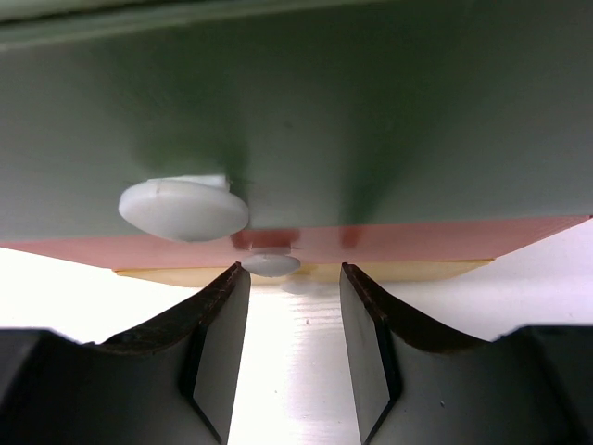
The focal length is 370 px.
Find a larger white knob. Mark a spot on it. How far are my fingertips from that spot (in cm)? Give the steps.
Where the fingertips would meet: at (293, 272), depth ≈ 14.9 cm
Larger white knob: at (183, 209), depth ≈ 6.2 cm
Ahead = object depth - fingertip depth = 6.2 - 14.9 = -8.7 cm
Right of the fingertips ≈ -1.9 cm
Down from the fingertips ≈ -2.3 cm
Total distance = √(ahead² + right² + down²) = √((-8.7)² + (-1.9)² + (-2.3)²) = 9.2 cm
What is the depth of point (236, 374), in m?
0.126
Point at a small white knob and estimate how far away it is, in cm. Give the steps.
Pixel: (271, 264)
Edges: (242, 265), (300, 265)
Apparent size = 300 - 242 = 58 px
Actual size ≈ 2.2 cm
Depth = focal length × actual size / apparent size = 370 × 2.2 / 58 = 14.0 cm
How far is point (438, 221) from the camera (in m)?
0.096
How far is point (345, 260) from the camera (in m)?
0.152
